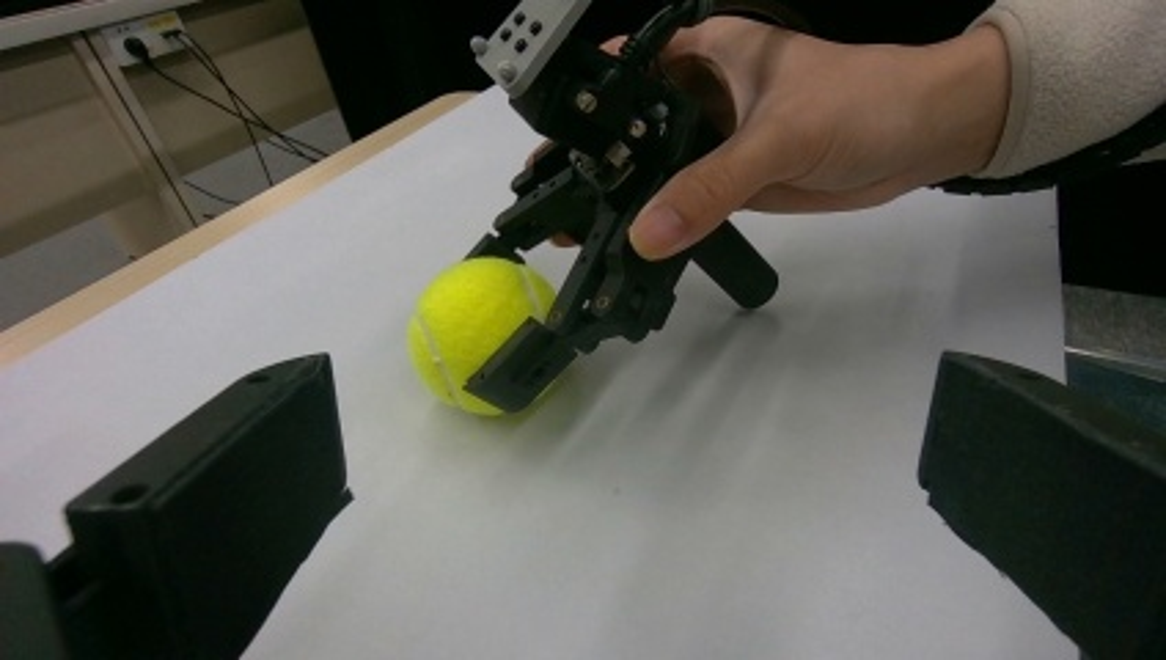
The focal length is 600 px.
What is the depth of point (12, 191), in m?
1.097
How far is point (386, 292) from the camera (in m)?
0.362
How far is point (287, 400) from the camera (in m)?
0.076
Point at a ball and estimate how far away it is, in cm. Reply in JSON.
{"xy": [468, 323], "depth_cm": 23.3}
